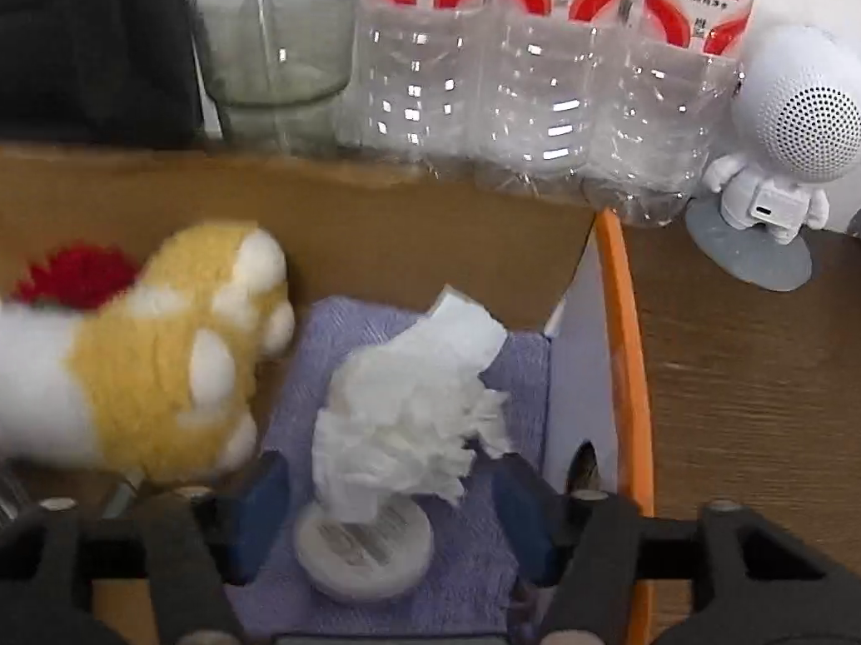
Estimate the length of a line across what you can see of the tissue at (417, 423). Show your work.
Real span ≈ 5.6 cm
Endpoints: (366, 348), (463, 490)
Span in pixels = √((463 − 366)² + (490 − 348)²) = 172 px
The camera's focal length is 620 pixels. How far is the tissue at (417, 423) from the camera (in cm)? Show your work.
Depth = focal length × real span ÷ span in pixels = 620 × 5.6 ÷ 172 = 20.2 cm
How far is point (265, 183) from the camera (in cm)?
22.0
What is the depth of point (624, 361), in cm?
15.6
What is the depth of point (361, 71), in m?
0.288
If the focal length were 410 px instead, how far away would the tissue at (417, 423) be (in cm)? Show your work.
Depth = focal length × real span ÷ span in pixels = 410 × 5.6 ÷ 172 = 13.3 cm
